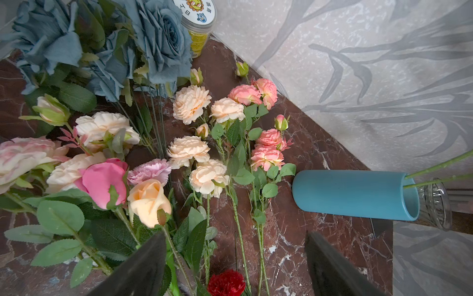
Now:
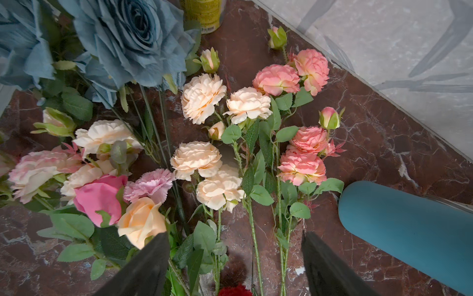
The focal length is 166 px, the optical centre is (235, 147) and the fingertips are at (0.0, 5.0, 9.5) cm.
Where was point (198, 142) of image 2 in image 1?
[192, 136]
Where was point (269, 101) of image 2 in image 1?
[243, 108]
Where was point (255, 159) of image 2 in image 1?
[235, 150]
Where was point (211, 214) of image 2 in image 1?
[200, 201]
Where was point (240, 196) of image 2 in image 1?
[226, 181]
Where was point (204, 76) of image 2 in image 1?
[195, 86]
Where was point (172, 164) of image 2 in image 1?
[170, 153]
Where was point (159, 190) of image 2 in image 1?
[161, 175]
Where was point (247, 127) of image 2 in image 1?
[228, 127]
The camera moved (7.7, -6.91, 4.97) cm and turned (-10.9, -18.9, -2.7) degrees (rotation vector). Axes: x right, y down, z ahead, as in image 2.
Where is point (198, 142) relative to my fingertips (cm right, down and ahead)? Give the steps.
Same point in image 1: (192, 136)
Lens distortion: small
With the camera's turn undone = (192, 136) rotated by (10.9, 18.9, 2.7) degrees = (249, 103)
Shift in x = 249 - 198 = 51 px
Pixels from centre = 249 - 235 = 14 px
Depth = (focal length · move right - pixels from centre · move ahead) / shift = (166 · 7.7 - 14 · 4.97) / 51 = (1278.2 - 69.58) / 51 = 1208.62 / 51 = 23.7 cm
Right of the camera = (x - centre x) · depth / focal length = (198 - 235) · 23.7 / 166 = -5.3 cm
Down from the camera = (y - centre y) · depth / focal length = (142 - 147) · 23.7 / 166 = -0.7 cm
Offset = (right, down, depth) - fingertips = (-5.3, -0.7, 23.7) - (0.0, 5.0, 9.5) = (-5.3, -5.7, 14.2) cm
Would the fingertips close on that exact spot? no
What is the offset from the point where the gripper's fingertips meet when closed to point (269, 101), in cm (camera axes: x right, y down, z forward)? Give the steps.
Same point in image 1: (243, 108)
Lens distortion: small
With the camera's turn undone = (243, 108) rotated by (10.9, 18.9, 2.7) degrees = (307, 70)
Shift in x = 307 - 269 = 38 px
Pixels from centre = 307 - 235 = 72 px
Depth = (focal length · move right - pixels from centre · move ahead) / shift = (166 · 7.7 - 72 · 4.97) / 38 = (1278.2 - 357.84) / 38 = 920.36 / 38 = 24.2 cm
Right of the camera ≈ 5.0 cm
Down from the camera ≈ -6.3 cm
Offset = (right, down, depth) - fingertips = (5.0, -6.3, 24.2) - (0.0, 5.0, 9.5) = (5.0, -11.3, 14.7) cm
Would the fingertips close on that exact spot? no
